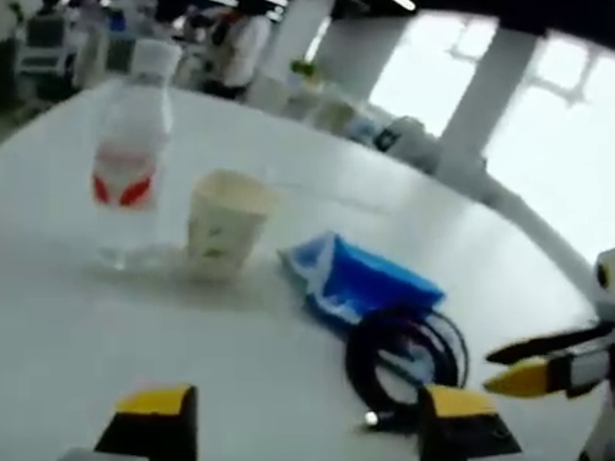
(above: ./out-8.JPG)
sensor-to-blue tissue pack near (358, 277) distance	0.3 m
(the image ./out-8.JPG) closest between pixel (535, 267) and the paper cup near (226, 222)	the paper cup near (226, 222)
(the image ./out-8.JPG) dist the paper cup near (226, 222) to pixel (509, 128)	3.1 m
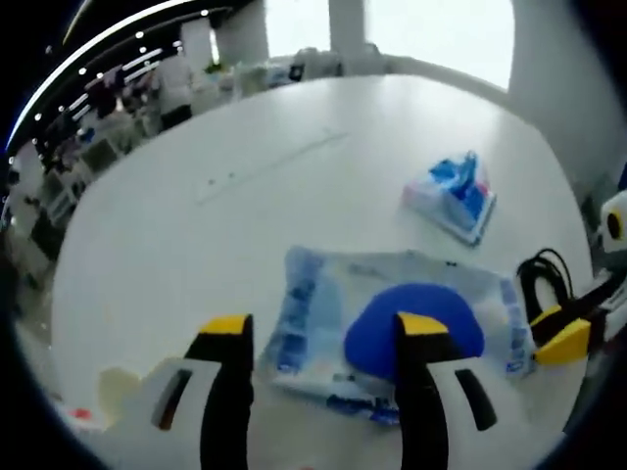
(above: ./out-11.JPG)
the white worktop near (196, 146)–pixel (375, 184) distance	0.4 m
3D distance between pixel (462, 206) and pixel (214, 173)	0.3 m
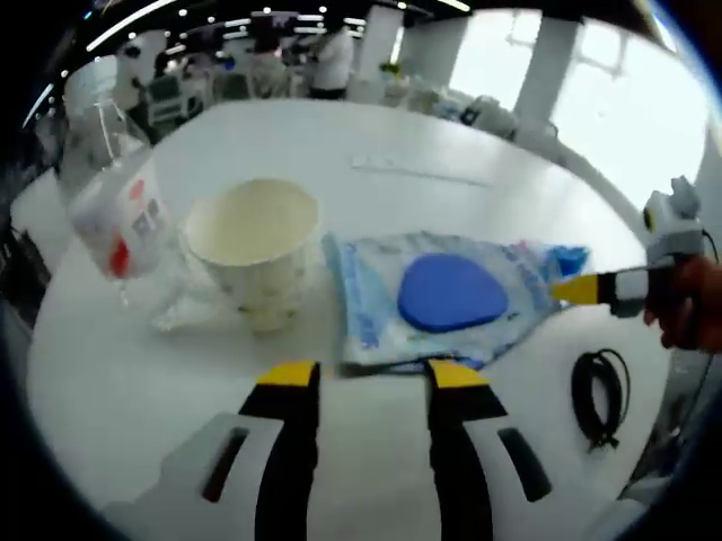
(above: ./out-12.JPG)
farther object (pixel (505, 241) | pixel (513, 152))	pixel (513, 152)
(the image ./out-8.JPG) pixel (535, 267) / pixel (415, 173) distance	0.7 m
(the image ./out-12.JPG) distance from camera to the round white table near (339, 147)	0.4 m
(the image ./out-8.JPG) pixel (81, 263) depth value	0.2 m
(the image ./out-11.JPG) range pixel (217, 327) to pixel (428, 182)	0.2 m
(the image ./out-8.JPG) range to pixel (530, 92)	2.1 m
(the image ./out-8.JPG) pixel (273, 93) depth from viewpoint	2.8 m
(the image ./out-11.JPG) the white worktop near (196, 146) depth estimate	0.4 m
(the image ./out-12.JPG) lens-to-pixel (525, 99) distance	1.9 m
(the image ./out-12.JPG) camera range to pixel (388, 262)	0.2 m
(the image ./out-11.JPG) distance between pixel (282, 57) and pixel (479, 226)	3.9 m
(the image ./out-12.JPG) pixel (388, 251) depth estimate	0.2 m
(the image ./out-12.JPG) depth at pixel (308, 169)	0.3 m
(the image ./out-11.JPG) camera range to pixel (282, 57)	2.6 m
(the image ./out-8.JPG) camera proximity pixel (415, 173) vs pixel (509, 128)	pixel (415, 173)
